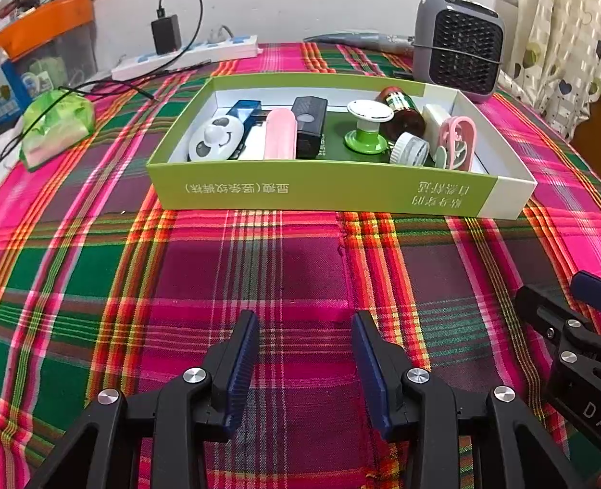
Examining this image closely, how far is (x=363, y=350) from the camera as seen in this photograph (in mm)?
98

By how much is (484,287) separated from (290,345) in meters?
0.108

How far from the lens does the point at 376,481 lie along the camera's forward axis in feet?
0.275

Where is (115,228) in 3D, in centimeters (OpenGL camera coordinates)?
(-12.0, 1.0, -16.6)

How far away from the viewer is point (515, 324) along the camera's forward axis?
0.403ft

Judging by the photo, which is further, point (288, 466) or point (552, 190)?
point (552, 190)

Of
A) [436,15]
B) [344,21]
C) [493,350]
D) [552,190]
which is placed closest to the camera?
[493,350]

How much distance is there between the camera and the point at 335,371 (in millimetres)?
115

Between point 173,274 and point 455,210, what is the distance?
168mm

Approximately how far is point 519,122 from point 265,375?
411 mm

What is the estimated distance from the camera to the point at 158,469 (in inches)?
1.74

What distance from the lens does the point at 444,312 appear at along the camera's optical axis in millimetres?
131

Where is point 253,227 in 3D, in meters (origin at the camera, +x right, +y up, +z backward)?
(-0.026, 0.010, -0.165)

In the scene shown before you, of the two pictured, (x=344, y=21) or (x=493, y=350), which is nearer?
(x=493, y=350)

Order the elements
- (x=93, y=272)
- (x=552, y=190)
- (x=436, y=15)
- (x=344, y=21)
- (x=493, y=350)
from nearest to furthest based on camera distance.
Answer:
1. (x=493, y=350)
2. (x=93, y=272)
3. (x=552, y=190)
4. (x=436, y=15)
5. (x=344, y=21)

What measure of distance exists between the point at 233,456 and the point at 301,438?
2.8cm

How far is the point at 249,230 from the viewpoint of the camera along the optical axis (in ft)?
0.535

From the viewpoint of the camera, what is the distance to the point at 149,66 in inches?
14.66

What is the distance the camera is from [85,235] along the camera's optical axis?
162mm

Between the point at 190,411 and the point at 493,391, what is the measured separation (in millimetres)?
83

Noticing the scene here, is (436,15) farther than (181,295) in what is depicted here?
Yes

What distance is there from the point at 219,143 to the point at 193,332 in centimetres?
12.5

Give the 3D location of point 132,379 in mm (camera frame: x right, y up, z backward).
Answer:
(-76, -61, -108)
